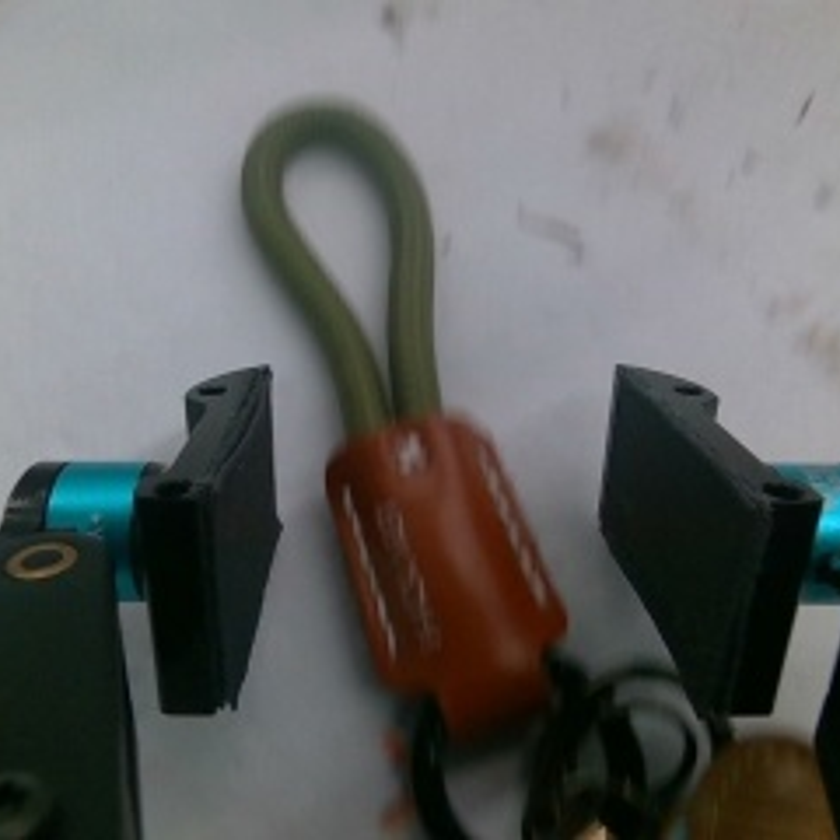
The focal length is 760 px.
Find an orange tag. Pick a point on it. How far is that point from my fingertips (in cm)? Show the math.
Where the fingertips would meet: pixel (440, 470), depth: about 11.4 cm
Orange tag: pixel (460, 600), depth: about 10.0 cm
Ahead = object depth - fingertip depth = 10.0 - 11.4 = -1.4 cm
Right of the fingertips: about 0.2 cm
Down from the fingertips: about 1.6 cm
Total distance = sqrt(ahead^2 + right^2 + down^2) = sqrt((-1.4)^2 + 0.2^2 + 1.6^2) = 2.1 cm
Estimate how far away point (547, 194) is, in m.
0.136
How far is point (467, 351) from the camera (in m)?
0.123
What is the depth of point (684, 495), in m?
0.080
